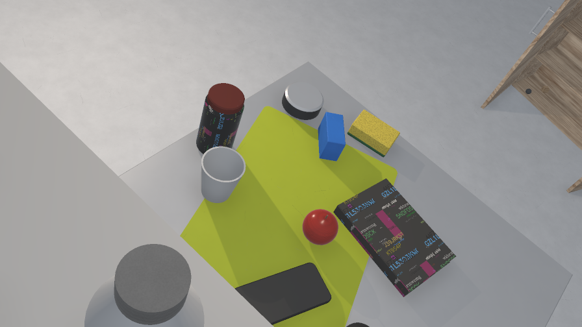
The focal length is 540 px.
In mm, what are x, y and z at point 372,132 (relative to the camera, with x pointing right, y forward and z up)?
(170, 1131, 64)

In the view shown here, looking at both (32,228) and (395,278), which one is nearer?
(32,228)

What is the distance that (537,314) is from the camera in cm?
100.7

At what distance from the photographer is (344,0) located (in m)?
2.566

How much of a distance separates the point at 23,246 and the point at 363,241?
27.39 inches

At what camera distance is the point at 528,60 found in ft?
7.564

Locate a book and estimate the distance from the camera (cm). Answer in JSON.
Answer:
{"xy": [394, 236], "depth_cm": 99.4}

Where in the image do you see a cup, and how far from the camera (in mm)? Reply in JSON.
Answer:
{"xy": [221, 169], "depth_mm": 972}

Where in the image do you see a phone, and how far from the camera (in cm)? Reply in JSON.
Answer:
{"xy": [287, 292], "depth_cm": 88.4}

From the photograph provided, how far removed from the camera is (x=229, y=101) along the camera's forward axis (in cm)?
92.7

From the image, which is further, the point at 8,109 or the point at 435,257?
the point at 435,257

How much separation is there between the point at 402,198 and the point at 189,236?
0.416 m

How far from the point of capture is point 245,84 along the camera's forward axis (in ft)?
6.715

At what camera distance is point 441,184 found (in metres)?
1.142

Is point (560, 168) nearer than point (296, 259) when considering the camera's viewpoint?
No

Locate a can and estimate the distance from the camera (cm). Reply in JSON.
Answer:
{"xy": [302, 100], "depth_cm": 112.8}

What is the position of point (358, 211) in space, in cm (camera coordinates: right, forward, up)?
(12.6, 100.6, -8.9)

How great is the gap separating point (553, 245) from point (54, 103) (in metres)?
1.799

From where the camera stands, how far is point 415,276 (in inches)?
37.53

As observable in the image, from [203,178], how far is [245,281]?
185 mm

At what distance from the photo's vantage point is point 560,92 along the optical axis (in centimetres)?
253.9
